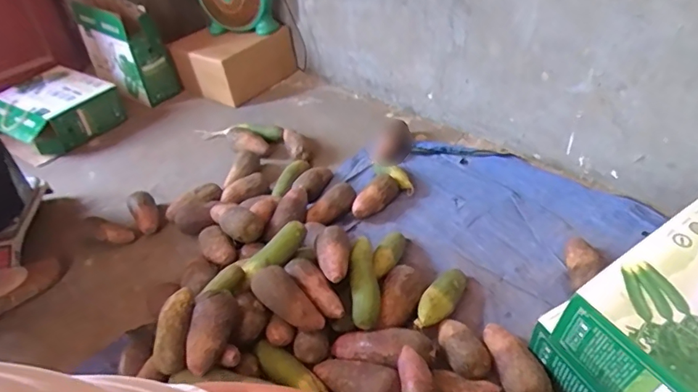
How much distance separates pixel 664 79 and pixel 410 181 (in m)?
0.618

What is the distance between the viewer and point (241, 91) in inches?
73.90

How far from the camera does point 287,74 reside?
1.918m

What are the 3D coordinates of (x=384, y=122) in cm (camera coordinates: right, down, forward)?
(12.1, -24.9, 166.0)

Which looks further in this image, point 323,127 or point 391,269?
point 323,127

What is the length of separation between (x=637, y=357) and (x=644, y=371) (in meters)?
0.021

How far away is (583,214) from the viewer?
1182 millimetres

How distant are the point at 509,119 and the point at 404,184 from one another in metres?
0.358

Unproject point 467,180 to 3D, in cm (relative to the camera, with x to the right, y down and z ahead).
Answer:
(32.6, -4.3, 134.0)

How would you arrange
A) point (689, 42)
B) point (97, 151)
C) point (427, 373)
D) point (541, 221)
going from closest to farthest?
point (427, 373) → point (689, 42) → point (541, 221) → point (97, 151)

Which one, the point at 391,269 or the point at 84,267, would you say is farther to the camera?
the point at 84,267

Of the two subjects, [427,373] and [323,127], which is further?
[323,127]

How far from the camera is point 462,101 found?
149.0 centimetres

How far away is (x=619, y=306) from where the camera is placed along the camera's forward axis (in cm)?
67.5

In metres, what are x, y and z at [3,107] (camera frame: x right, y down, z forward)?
(-1.167, -0.299, 1.648)

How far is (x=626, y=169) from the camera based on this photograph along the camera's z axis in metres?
1.203

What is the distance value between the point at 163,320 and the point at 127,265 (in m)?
0.452

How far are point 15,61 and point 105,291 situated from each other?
1.477 metres

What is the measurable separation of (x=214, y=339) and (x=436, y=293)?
0.431m

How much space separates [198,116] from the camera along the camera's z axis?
1698 mm

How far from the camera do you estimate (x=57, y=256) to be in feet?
3.897

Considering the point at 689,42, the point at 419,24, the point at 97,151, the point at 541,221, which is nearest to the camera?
the point at 689,42

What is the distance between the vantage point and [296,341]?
917 mm
